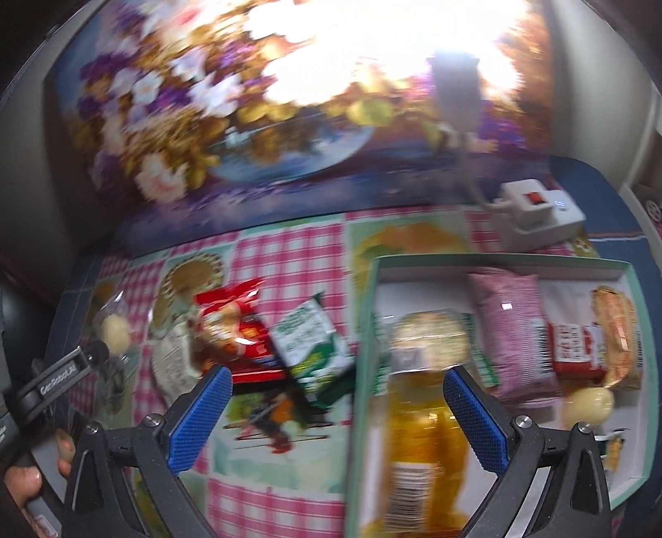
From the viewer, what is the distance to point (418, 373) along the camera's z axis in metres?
0.136

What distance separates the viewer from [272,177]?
0.233 m

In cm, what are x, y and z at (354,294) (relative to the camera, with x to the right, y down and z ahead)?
(1.6, 0.3, 21.2)

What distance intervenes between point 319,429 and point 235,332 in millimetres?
96

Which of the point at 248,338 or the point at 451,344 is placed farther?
the point at 248,338

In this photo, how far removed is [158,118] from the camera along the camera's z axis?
17.3 centimetres

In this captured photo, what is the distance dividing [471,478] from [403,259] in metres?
0.172

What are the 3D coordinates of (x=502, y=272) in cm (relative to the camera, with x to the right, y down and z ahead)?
(12.4, -1.4, 15.9)

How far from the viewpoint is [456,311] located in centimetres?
16.9

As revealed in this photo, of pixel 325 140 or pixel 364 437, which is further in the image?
pixel 325 140

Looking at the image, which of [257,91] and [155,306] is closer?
[257,91]

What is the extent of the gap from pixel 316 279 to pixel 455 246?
13.3cm

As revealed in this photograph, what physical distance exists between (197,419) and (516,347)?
170 mm

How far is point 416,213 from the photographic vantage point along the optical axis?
0.241 metres

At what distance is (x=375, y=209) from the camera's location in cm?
25.3

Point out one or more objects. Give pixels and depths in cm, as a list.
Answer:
- red packet (232, 327): 18.3 cm
- pink packet (515, 331): 13.0 cm
- tablecloth (273, 257): 25.0 cm
- green packet (310, 339): 17.4 cm
- yellow bottle (422, 418): 12.2 cm
- box (497, 262): 17.0 cm

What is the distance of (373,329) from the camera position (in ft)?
0.564

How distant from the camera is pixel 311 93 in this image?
169mm
